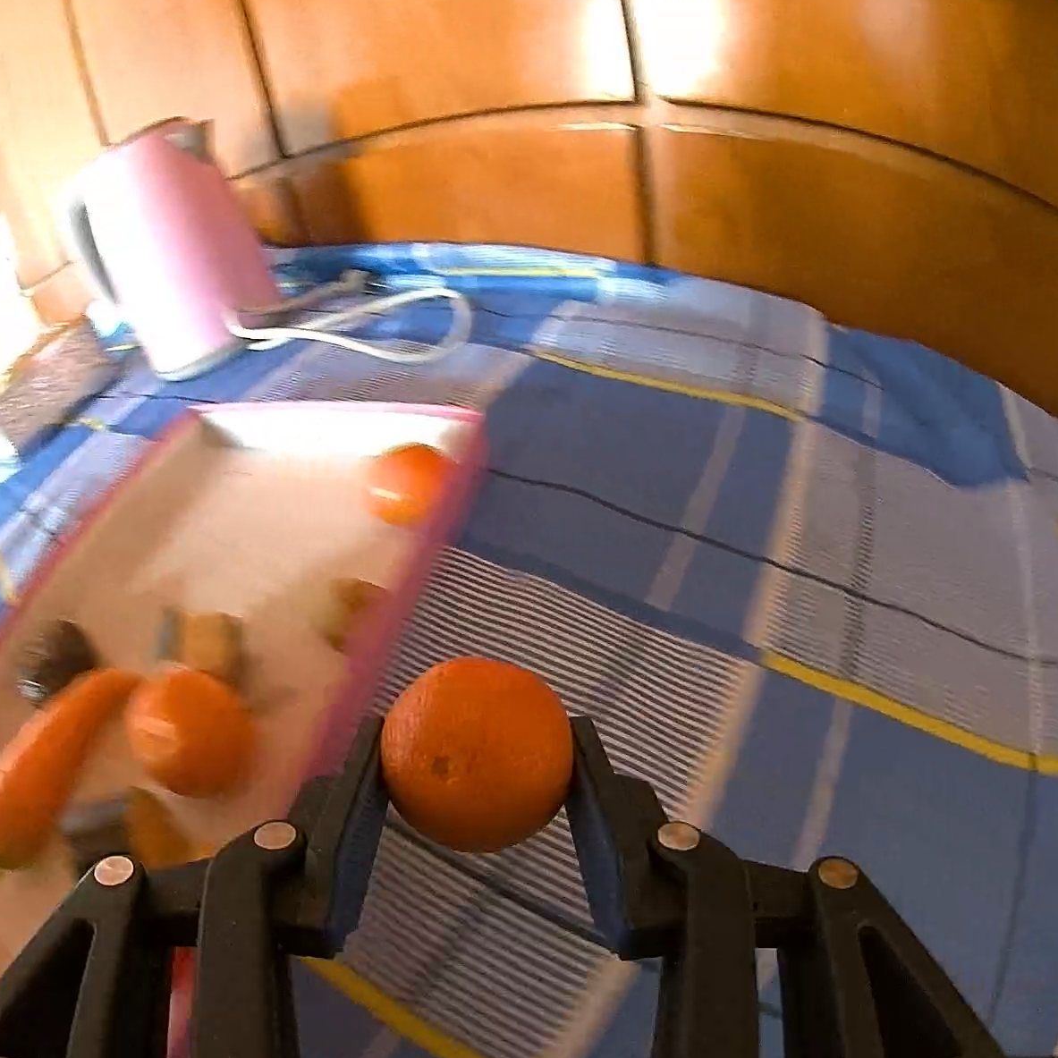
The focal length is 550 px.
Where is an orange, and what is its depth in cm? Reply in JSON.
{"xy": [478, 757], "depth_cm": 9.4}
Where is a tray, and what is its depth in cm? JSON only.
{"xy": [245, 511], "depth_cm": 26.0}
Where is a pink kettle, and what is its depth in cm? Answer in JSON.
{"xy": [156, 224], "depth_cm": 32.5}
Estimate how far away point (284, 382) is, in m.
0.362
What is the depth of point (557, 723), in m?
0.102
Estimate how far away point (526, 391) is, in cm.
29.9
